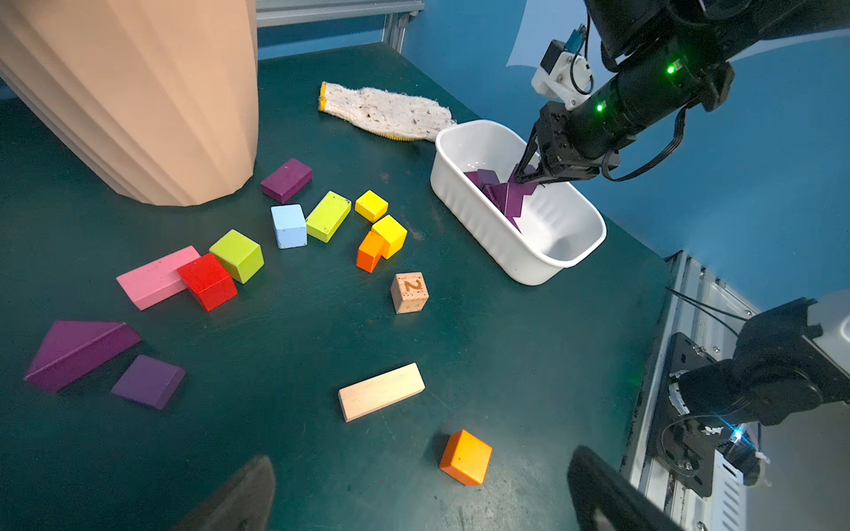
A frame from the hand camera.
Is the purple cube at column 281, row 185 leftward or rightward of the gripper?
left
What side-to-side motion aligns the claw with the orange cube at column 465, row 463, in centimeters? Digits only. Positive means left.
-3.7
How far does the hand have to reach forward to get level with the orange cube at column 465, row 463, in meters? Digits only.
0.091
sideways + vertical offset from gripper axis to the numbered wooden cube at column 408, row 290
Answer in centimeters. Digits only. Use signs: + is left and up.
1.0, -5.0
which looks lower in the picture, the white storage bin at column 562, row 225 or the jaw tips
The jaw tips.
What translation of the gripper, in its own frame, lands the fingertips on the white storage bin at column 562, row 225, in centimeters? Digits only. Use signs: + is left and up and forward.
-22.1, -3.8, 38.6
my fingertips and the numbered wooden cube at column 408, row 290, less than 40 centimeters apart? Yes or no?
Yes.
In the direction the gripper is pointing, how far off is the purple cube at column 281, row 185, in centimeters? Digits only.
28.7
